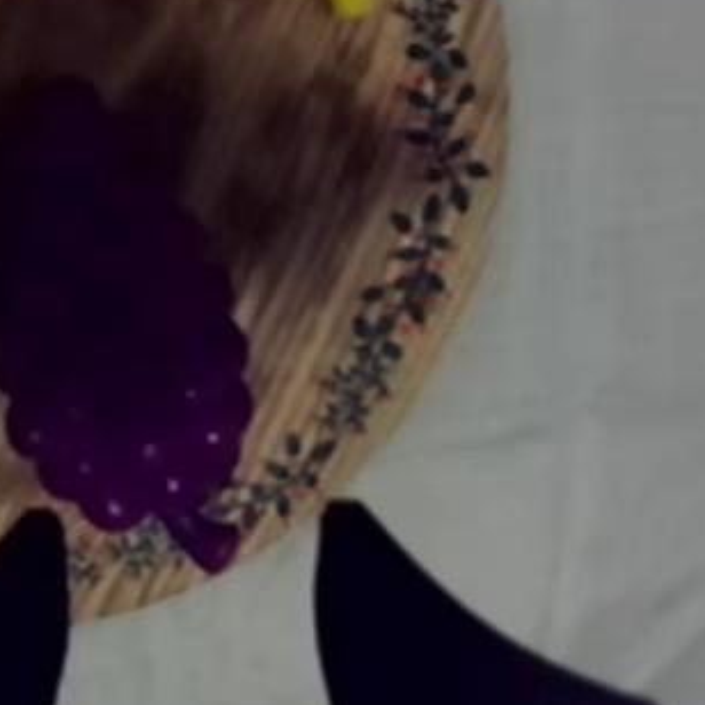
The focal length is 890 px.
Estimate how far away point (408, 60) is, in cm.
23.5
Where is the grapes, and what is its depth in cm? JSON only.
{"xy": [108, 333], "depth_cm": 19.9}
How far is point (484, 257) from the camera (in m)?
0.254
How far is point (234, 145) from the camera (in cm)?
23.8
